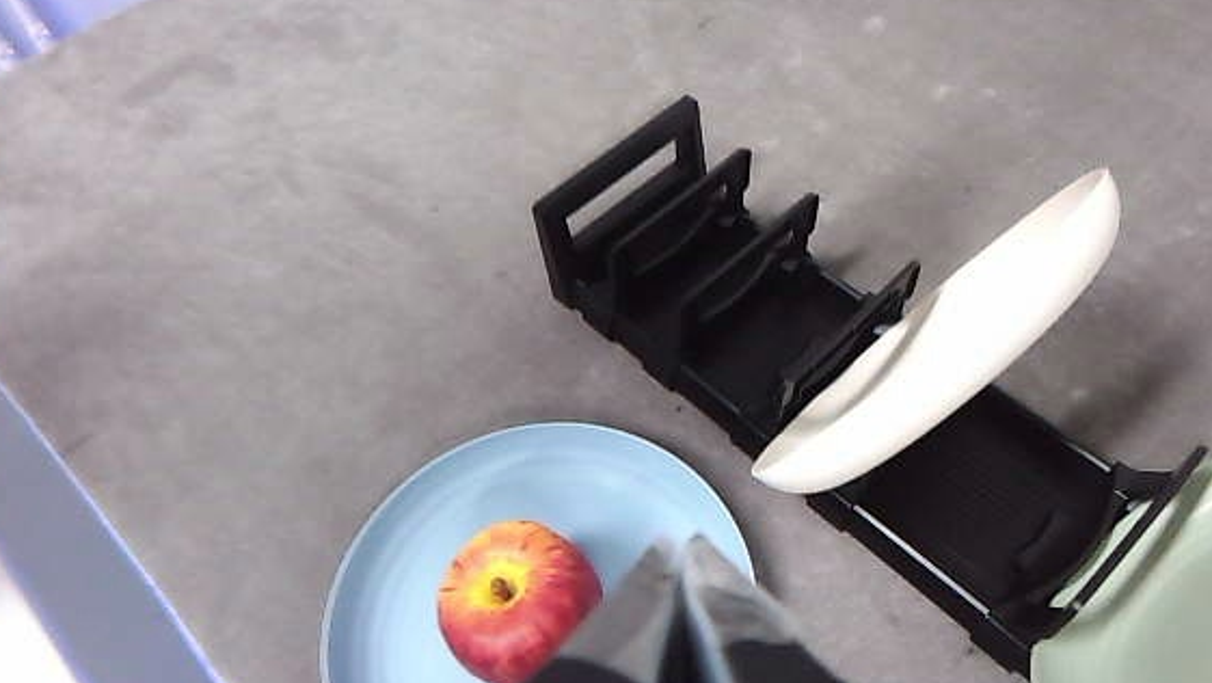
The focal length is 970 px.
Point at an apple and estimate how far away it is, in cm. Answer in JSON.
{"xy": [521, 586], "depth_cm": 41.1}
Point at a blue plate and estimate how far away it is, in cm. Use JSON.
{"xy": [608, 489], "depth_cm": 50.0}
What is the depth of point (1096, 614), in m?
0.446
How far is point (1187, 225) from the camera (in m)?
0.589
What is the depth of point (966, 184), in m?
0.614
